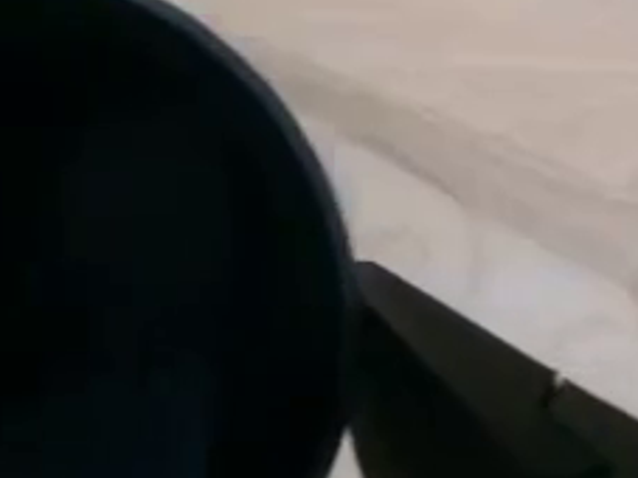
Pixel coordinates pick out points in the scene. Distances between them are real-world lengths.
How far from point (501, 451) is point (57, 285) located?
11.3 cm

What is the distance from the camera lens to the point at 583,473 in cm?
6.3

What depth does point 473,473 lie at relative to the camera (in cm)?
7.2

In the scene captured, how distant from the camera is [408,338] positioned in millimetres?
85

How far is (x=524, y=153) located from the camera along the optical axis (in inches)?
8.89

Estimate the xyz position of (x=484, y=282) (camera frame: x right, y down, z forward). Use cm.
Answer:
(3.9, 1.0, 22.8)

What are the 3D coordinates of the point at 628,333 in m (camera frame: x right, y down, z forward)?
(0.073, 0.022, 0.233)

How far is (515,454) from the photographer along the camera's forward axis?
0.217 ft

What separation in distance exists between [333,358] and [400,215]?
0.406ft

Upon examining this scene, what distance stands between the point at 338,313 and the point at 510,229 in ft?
0.440

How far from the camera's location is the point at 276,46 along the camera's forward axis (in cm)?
21.5

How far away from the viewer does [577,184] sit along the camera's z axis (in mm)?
228

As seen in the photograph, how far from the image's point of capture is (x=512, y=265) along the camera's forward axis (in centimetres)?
22.8

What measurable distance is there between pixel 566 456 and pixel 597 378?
0.175m

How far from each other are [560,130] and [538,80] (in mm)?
13

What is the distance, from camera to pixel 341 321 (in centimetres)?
10.0

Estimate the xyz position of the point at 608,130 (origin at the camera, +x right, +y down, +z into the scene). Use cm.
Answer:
(6.8, -2.7, 22.8)

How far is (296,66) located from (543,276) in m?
0.078
